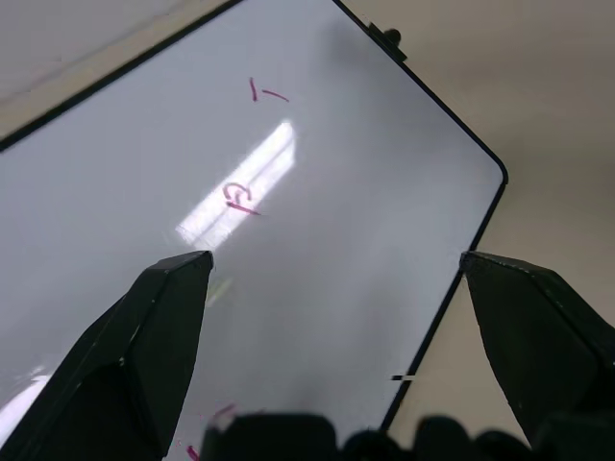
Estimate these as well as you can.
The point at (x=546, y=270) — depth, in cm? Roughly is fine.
The camera is 8 cm from the point at (x=546, y=270).

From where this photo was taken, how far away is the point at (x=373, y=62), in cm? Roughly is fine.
Somewhere near 23 cm.

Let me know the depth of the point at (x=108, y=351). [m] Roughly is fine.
About 0.06 m from the camera.

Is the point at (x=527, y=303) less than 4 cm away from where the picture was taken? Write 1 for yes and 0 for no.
0

